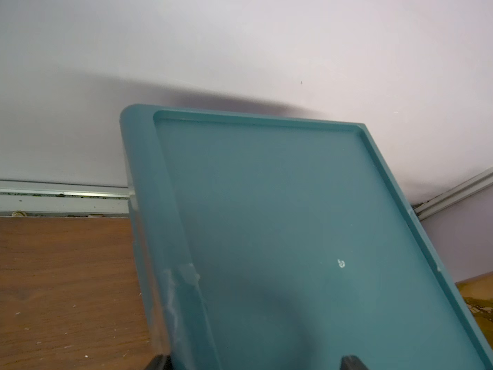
wrist camera vertical offset from the gripper's centerline to the chest @ (292, 217)
(Unit: m) Answer in JSON. Positive means up. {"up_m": 0.025}
Left/right offset of the chest @ (292, 217) with respect to the end effector (m)? Answer in JSON. Use signs: + is right. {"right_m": 0.017}
Tell me the along-axis distance from the gripper's tips to the chest @ (292, 217). (Unit: m) Answer in JSON. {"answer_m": 0.064}
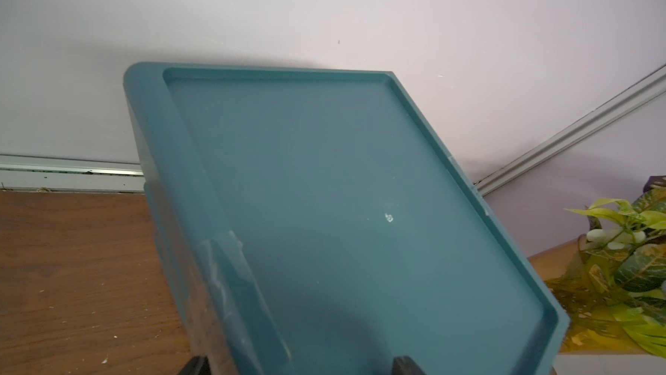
wrist camera vertical offset from the gripper's centerline to the chest @ (336, 208)
(Unit: m) Answer in JSON. Use signs: + is up. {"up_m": 0.031}
Left/right offset of the chest @ (336, 208) with respect to the end effector (m)? Answer in JSON. Use signs: + is right. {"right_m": 0.015}
Tell me the along-axis distance from the gripper's tips to the chest @ (336, 208). (Unit: m) Answer in JSON. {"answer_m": 0.051}
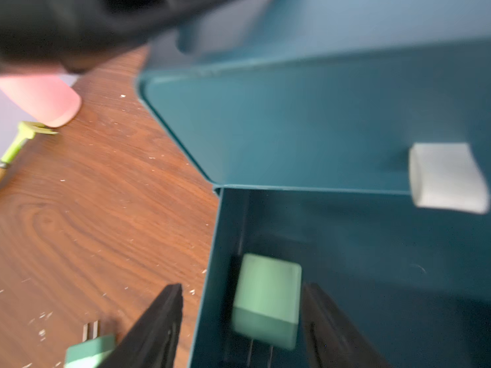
wrist camera vertical offset from the gripper's centerline to the blurred green plug
(Unit: m) Answer in JSON. Positive means up. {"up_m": -0.040}
Left/right offset of the blurred green plug with respect to the end effector (m)? Answer in JSON. Use signs: + is right. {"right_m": 0.022}
Tell me the along-axis distance from the gripper's tips to the blurred green plug. (Unit: m) Answer in JSON. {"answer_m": 0.028}
